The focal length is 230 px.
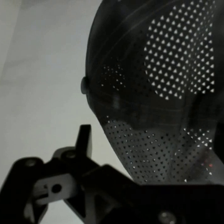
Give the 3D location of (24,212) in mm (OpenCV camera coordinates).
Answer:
(-31, 36, 81)

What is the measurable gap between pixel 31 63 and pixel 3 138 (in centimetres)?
39.2

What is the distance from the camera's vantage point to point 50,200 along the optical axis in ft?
0.38

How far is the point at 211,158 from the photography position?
173mm

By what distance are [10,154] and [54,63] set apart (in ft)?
1.51

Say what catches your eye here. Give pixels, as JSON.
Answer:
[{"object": "perforated cap", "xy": [176, 62]}]

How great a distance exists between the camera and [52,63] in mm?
1042

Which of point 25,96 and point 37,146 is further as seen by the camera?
point 25,96

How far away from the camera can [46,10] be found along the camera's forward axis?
3.888ft

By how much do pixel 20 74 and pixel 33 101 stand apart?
211 mm

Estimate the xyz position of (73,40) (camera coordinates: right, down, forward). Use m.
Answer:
(-0.172, -0.317, 1.008)

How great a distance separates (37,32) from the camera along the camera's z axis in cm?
117.7

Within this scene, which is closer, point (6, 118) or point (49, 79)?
point (49, 79)

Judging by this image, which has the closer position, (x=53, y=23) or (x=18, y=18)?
(x=53, y=23)

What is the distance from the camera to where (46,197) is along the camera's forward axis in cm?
11.4

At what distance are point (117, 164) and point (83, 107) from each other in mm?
270

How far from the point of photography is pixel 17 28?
1.29 metres

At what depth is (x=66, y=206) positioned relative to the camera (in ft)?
2.54
